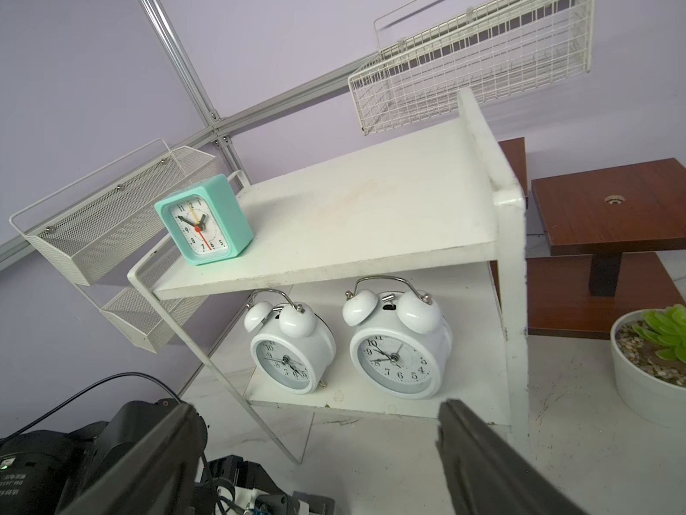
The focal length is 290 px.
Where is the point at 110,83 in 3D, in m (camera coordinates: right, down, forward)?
(-0.489, -0.340, 0.559)

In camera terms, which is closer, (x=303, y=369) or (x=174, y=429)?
(x=174, y=429)

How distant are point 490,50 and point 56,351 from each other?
874mm

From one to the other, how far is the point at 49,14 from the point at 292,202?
62.5 centimetres

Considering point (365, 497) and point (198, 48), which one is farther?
point (198, 48)

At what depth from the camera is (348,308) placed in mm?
265

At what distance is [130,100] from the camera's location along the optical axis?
0.592 metres

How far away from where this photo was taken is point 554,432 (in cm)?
37.8

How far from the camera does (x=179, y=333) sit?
0.902ft

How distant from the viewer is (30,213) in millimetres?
450

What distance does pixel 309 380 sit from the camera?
1.026 ft

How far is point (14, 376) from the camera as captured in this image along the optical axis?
1.440 feet

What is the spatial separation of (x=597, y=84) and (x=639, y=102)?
0.059m

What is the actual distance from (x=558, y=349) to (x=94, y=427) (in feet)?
1.865

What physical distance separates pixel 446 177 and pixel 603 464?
35.4 cm

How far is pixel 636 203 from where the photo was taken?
37.7cm

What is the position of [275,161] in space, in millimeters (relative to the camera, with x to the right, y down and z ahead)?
(-186, -243, 769)

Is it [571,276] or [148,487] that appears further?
[571,276]

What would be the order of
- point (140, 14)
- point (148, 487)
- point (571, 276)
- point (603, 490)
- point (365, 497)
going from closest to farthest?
1. point (148, 487)
2. point (603, 490)
3. point (365, 497)
4. point (571, 276)
5. point (140, 14)

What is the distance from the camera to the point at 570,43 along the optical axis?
42.3 centimetres

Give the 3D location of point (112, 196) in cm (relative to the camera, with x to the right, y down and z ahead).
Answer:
(-47.0, -11.6, 54.7)

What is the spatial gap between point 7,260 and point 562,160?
3.055 feet

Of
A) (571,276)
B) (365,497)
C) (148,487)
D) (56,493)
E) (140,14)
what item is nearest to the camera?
(148,487)
